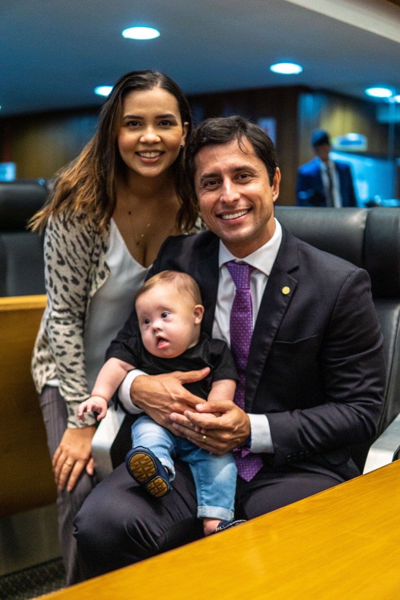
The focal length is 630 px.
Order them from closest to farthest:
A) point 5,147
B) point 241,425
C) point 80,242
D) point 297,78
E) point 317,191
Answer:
point 241,425 → point 80,242 → point 317,191 → point 297,78 → point 5,147

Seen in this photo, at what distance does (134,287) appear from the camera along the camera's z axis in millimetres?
1878

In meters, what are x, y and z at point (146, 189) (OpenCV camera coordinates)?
(-0.16, -0.34, 1.91)

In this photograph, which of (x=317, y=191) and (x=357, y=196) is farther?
(x=357, y=196)

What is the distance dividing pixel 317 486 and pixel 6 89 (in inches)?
293

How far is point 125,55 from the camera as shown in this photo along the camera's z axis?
6176mm

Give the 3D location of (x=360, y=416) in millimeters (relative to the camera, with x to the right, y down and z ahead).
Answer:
(382, 278, 1501)

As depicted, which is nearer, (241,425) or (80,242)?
(241,425)

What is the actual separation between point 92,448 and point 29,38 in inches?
178

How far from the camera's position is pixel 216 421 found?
4.68 ft

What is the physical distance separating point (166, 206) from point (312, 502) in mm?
1198

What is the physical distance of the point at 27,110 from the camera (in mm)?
9680

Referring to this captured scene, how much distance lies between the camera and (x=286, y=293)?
1561mm

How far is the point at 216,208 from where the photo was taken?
157cm

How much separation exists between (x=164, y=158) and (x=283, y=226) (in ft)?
1.30

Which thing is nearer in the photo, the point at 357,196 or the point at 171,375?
the point at 171,375

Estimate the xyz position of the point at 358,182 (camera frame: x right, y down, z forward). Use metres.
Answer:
(1.99, -1.48, 7.91)

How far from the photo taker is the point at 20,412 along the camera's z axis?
6.79ft

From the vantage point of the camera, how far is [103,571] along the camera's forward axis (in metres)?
1.43

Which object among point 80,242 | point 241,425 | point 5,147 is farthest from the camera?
point 5,147

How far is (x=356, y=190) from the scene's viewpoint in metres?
7.69

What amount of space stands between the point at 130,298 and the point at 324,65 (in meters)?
5.62

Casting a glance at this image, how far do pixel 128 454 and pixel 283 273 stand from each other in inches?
23.0
